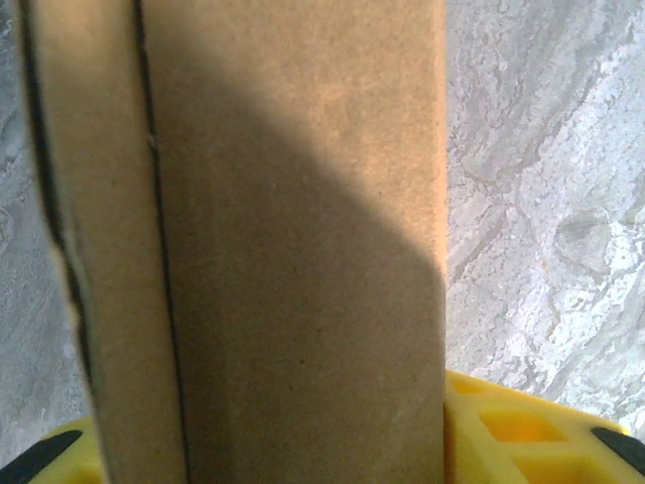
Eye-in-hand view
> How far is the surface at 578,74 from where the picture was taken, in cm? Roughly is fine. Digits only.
20
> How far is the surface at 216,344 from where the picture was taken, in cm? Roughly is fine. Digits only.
6
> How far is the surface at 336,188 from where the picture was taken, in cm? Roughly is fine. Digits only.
6
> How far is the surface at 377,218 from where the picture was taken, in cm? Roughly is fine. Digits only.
6
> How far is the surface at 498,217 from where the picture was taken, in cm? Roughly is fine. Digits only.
22
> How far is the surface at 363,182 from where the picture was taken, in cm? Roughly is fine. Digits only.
6
